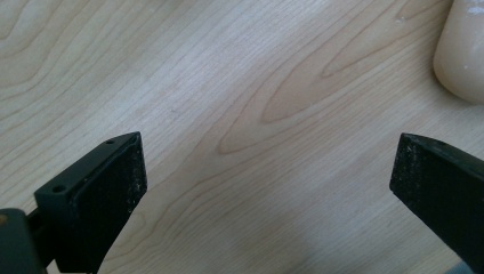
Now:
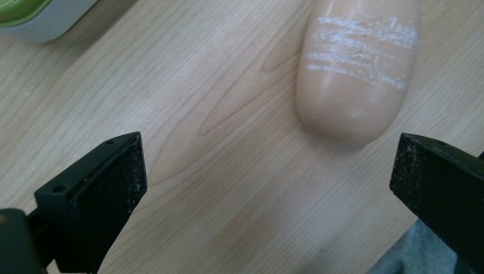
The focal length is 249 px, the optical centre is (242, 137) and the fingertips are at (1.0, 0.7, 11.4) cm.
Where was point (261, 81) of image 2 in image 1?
[395, 29]
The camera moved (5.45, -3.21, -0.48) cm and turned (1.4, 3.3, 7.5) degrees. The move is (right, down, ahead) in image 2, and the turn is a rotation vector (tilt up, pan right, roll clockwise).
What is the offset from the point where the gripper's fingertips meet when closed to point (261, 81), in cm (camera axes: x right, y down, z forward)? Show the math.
Same point in image 1: (395, 29)
Lens distortion: small
With the camera's turn undone = (395, 29) rotated by (-1.4, -3.3, -7.5) degrees = (360, 22)
Disparity in x = 360 − 261 = 99 px
Pixels from centre = 360 − 242 = 118 px
Depth = (focal length × move right − pixels from centre × move ahead) / disparity = (249 × 5.45 − 118 × (-0.48)) / 99 = (1357.05 − (-56.64)) / 99 = 1413.69 / 99 = 14.3 cm
Right of the camera = (x − centre x) × depth / focal length = (261 − 242) × 14.3 / 249 = 1.1 cm
Down from the camera = (y − centre y) × depth / focal length = (81 − 137) × 14.3 / 249 = -3.2 cm
Offset = (right, down, depth) − fingertips = (1.1, -3.2, 14.3) − (1.0, 0.7, 11.4) = (0.1, -3.9, 2.9) cm
If I closed now, would that point be between the fingertips? no
